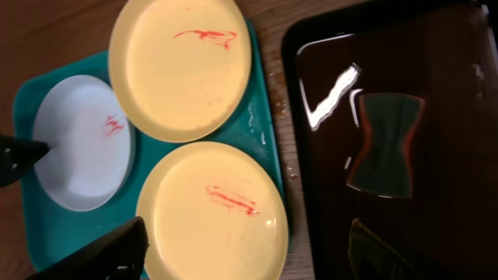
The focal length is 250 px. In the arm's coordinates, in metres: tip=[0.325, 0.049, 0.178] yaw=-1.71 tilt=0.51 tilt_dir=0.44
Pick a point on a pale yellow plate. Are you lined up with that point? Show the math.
Pale yellow plate: pixel (210, 208)
Where the gripper would land: (298, 171)
Error right in the picture ~ -0.097 m
Error up in the picture ~ -0.047 m
Picture right, in the arm's axes = (cos(yaw), sin(yaw)) = (cos(-1.71), sin(-1.71)) = (-0.139, -0.990)
Picture up, in the arm's axes = (-sin(yaw), cos(yaw)) = (0.990, -0.139)
Move = error right * picture right + error up * picture up = -0.097 * (-0.139, -0.990) + (-0.047) * (0.990, -0.139) = (-0.033, 0.103) m
New position = tip + move = (0.325, 0.049) + (-0.033, 0.103) = (0.292, 0.152) m
Distance to move = sqrt((-0.033)**2 + 0.103**2) = 0.108 m
Lined up (within 0.02 m)? 0.108 >= 0.02, so no
